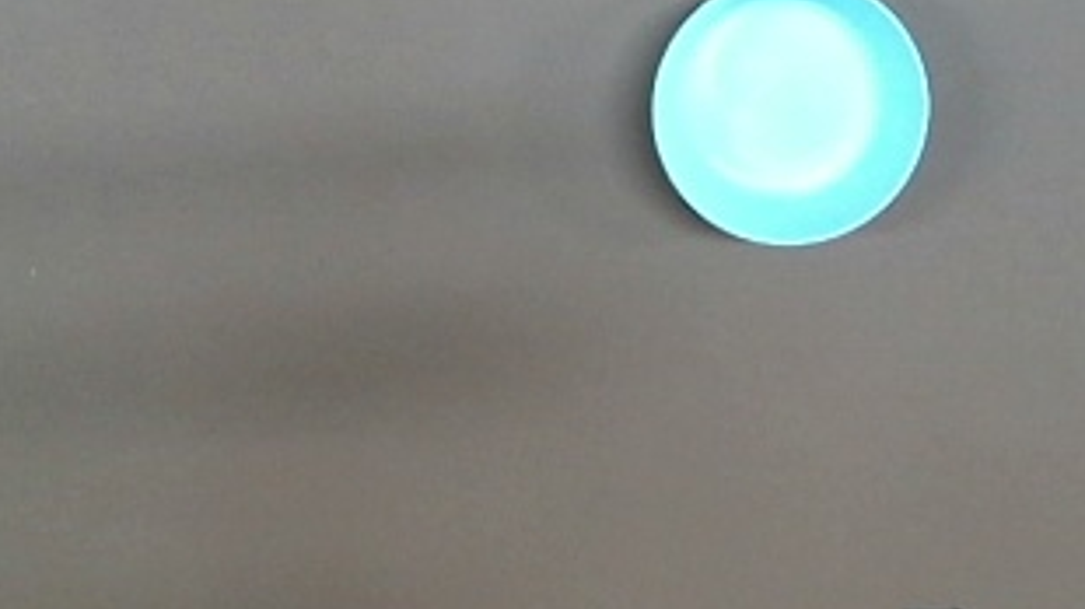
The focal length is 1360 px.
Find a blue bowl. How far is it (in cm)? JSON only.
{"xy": [789, 85], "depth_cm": 62.1}
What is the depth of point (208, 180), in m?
0.645
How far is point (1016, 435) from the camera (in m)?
0.654
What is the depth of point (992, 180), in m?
0.635
